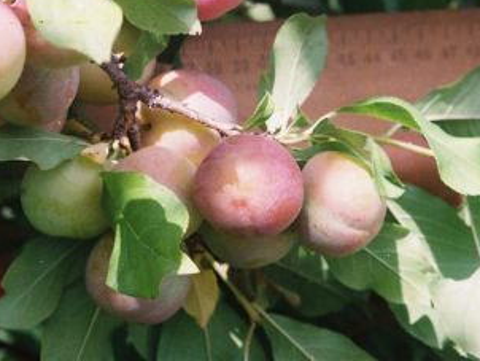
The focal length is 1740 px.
How long is the cluster of plums at <212, 191> please? Give it in inches. Reply in plain English. Answer: The object referred to as the cluster of plums at <212, 191> is roughly 4.4 inches long.
